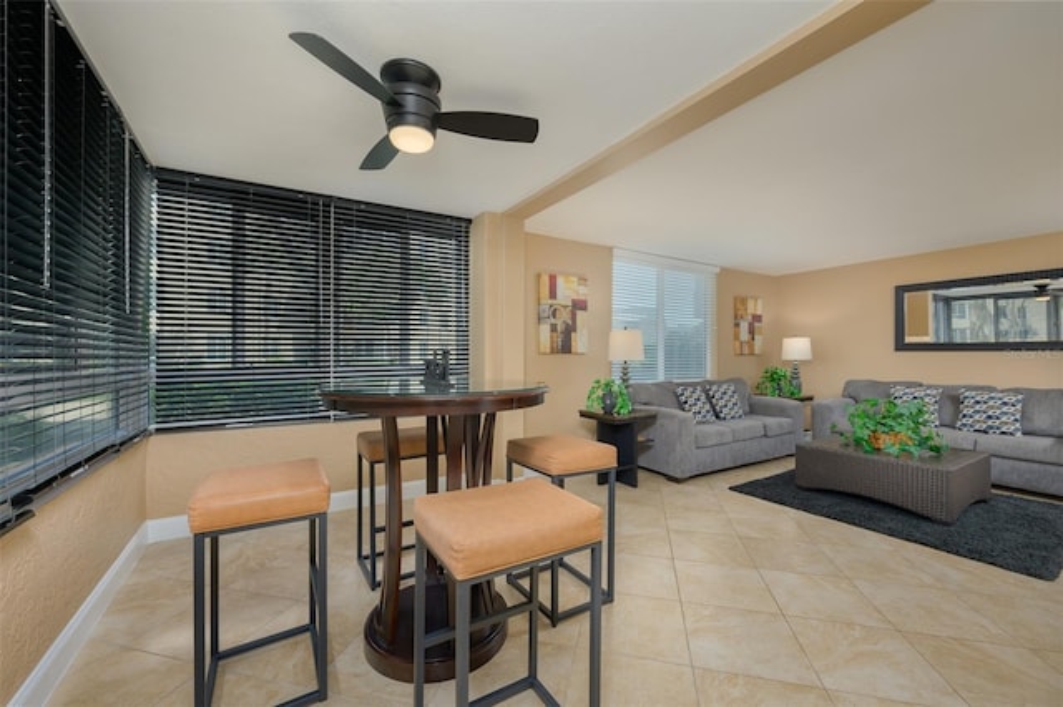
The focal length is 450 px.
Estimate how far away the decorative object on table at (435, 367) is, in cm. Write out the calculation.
Edges: (437, 349), (437, 390)
Actual span ~ 18.7 cm
Span in the image = 390 - 349 = 41 px
Distance from the camera = focal length * actual span / span in the image = 450 * 18.7 / 41 = 205.2 cm
